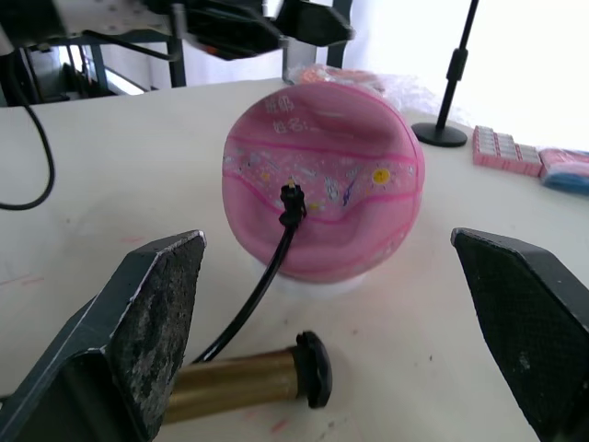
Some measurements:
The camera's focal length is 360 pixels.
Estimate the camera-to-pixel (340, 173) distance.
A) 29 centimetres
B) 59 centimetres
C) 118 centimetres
A)
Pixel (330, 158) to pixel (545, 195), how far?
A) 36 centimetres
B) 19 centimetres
A)
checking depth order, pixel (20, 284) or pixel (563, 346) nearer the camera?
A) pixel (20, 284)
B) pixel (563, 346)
B)
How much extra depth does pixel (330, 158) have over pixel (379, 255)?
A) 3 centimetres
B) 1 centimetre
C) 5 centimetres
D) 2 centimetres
C)
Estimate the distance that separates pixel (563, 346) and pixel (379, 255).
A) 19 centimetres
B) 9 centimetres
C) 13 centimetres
A)
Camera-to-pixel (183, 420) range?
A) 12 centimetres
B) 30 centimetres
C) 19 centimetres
C)
